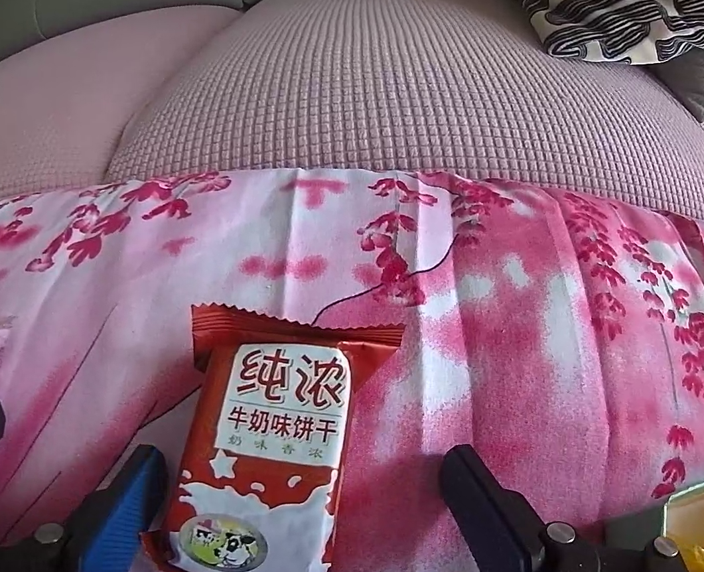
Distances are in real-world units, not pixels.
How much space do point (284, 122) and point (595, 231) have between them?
0.181 m

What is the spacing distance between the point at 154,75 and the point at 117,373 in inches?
15.22

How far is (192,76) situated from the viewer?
0.959ft

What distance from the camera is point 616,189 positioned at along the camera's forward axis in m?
0.209

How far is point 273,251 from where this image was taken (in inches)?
6.23

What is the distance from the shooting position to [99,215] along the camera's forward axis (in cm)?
17.7

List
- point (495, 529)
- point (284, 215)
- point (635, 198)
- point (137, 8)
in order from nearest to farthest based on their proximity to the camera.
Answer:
point (495, 529), point (284, 215), point (635, 198), point (137, 8)

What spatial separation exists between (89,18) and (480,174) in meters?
0.787

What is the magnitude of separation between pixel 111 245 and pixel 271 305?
3.32 inches

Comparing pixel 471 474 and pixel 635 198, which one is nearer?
pixel 471 474

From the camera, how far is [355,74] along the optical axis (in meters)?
0.254

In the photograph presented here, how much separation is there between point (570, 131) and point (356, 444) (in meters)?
0.237

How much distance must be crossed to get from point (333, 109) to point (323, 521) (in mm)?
221

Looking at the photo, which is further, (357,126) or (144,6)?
(144,6)

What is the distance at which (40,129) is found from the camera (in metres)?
0.276

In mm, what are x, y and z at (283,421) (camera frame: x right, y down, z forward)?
(-17, 33, 96)

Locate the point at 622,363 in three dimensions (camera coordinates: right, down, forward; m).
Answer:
(0.105, 0.025, 0.129)

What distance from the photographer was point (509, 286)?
15.0 cm

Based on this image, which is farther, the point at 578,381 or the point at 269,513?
the point at 578,381

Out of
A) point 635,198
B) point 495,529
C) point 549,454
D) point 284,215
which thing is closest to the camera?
point 495,529

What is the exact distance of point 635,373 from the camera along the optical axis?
5.01 inches

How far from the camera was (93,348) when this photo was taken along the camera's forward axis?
128 mm

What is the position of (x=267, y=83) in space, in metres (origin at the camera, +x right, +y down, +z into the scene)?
(-0.054, -0.143, 0.256)
